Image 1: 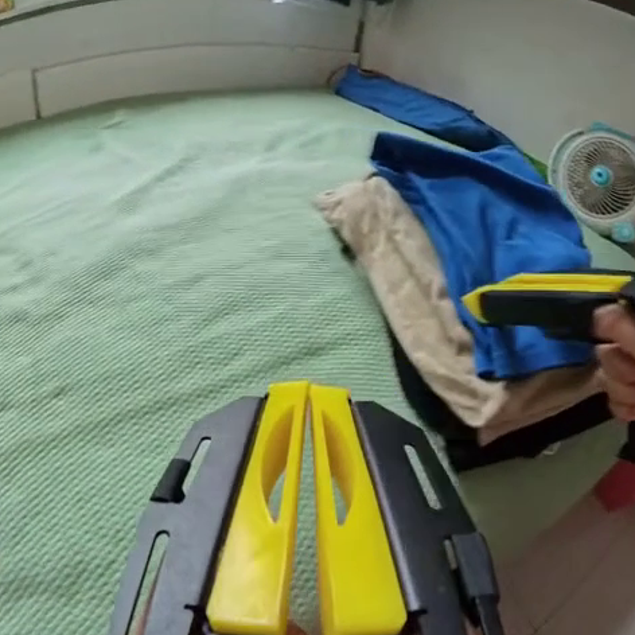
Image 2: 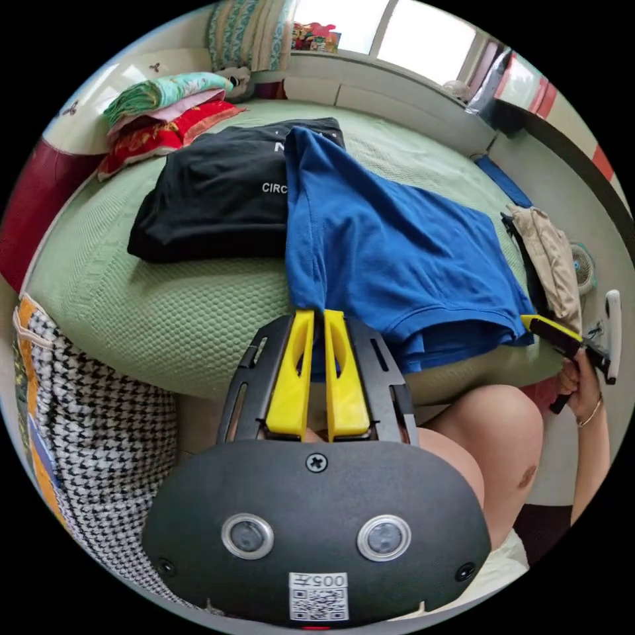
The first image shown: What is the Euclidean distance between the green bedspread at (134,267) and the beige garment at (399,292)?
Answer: 33.2 cm.
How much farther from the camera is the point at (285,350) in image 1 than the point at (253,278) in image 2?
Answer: 19.9 cm.
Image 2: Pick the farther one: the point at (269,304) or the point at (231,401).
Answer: The point at (269,304).
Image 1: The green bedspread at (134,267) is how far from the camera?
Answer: 46.4 cm.
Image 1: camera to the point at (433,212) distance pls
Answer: 37.9 cm.
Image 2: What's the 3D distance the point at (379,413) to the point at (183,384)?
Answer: 21.8 cm.
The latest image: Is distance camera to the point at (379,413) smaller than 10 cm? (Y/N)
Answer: Y.
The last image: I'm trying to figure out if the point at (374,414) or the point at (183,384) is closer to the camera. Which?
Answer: The point at (374,414).
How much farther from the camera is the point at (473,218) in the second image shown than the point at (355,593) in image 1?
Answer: 23.2 cm.
